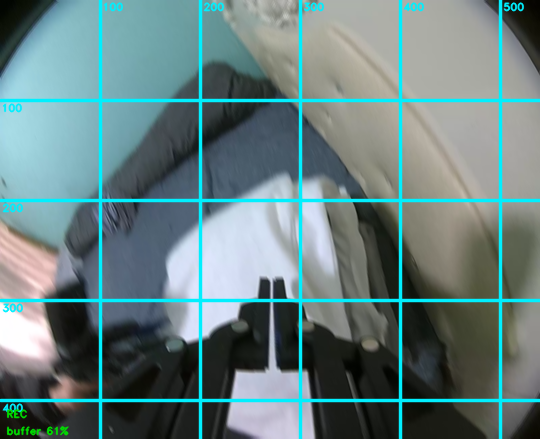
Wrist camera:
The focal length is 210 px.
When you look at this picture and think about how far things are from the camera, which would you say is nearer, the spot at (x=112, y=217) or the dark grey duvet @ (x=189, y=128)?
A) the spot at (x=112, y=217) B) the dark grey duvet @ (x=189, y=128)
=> B
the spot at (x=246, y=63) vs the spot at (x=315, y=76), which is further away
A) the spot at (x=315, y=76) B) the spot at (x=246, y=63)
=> B
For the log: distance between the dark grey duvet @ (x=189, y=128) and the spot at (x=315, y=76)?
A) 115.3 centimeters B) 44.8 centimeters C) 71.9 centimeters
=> C
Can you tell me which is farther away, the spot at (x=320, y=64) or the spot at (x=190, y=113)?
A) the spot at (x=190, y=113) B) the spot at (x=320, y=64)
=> A
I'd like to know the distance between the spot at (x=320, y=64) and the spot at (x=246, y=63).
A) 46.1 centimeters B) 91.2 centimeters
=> B
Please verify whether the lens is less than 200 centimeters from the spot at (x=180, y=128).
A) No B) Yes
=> B
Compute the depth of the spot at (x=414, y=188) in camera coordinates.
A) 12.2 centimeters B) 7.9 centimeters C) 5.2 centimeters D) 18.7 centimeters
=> D
